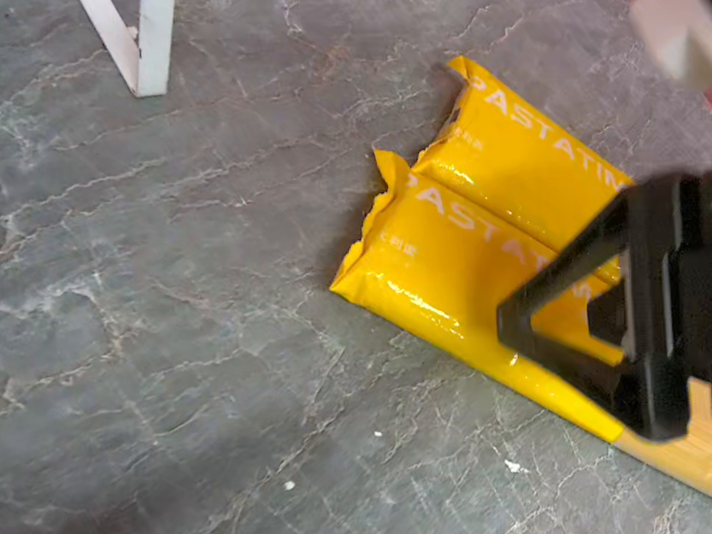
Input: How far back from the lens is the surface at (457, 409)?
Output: 24.3 centimeters
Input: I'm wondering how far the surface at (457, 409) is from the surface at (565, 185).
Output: 13.6 centimeters
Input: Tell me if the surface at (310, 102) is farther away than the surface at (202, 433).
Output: yes
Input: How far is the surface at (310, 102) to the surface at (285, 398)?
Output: 14.9 centimeters
